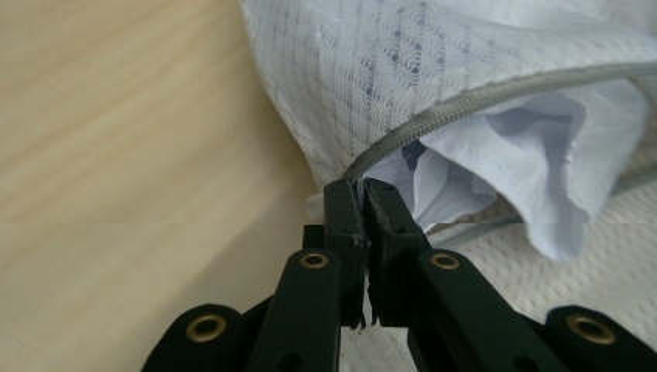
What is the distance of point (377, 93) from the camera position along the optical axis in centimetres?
9.5

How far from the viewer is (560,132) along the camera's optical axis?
0.437 feet

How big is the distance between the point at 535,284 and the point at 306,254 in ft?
0.406

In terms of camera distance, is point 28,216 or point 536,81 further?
point 28,216

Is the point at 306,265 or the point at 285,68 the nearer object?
the point at 306,265

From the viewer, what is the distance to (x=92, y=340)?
0.117 m

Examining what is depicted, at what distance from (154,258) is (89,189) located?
4.4 centimetres

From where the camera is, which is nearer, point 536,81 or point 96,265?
point 536,81

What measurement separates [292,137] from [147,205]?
0.072 m

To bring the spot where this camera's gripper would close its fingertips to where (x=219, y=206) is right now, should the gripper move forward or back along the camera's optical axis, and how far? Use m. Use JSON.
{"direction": "forward", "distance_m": 0.033}

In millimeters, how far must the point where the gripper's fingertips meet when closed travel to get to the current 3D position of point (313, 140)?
29

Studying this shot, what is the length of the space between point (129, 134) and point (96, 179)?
25 mm

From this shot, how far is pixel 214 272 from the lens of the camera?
0.133m

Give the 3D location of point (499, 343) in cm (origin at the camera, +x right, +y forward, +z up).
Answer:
(2.5, 4.8, -2.3)

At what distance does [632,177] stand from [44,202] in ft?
0.933

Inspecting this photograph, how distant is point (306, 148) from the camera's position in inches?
4.74

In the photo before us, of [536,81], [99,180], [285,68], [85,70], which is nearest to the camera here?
[536,81]

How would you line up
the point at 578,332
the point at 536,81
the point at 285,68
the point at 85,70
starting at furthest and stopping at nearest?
1. the point at 85,70
2. the point at 285,68
3. the point at 536,81
4. the point at 578,332

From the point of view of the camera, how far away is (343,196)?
9.1 cm

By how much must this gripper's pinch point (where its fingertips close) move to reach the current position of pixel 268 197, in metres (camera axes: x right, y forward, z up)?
(-0.037, 0.039, 0.002)

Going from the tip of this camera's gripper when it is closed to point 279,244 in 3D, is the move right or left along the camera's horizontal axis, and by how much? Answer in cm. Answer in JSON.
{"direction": "left", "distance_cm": 3.0}

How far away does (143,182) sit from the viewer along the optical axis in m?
0.147

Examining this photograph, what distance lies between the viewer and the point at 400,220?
0.079 meters

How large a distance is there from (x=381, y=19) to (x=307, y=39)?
0.97 inches

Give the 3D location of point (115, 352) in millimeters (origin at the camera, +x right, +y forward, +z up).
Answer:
(-75, 117, -58)

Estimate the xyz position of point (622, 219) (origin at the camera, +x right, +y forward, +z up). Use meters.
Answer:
(0.153, 0.173, -0.017)

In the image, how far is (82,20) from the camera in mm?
176
